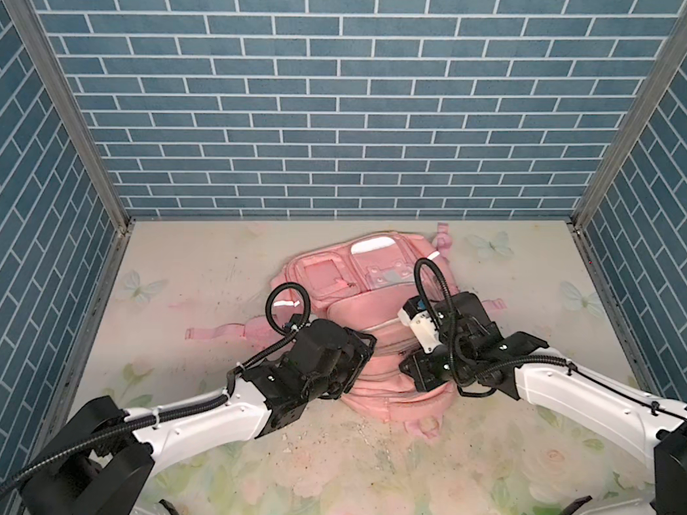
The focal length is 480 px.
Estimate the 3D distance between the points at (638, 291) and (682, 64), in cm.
46.1
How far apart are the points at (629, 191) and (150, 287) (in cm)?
110.7
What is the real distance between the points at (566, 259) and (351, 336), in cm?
68.3
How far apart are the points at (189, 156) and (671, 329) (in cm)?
108.1
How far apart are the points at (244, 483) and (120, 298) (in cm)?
50.9
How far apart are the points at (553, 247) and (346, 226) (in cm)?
52.0
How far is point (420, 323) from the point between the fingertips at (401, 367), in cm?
11.3
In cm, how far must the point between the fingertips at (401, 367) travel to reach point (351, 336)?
15.1
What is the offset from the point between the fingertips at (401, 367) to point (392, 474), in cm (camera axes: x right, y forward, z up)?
-1.8, -2.5, -18.2
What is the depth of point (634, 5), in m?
0.874
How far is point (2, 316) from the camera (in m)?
0.820
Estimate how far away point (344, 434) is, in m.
0.889
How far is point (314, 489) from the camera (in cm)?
82.4
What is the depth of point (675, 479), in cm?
43.5
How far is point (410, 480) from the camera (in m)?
0.837
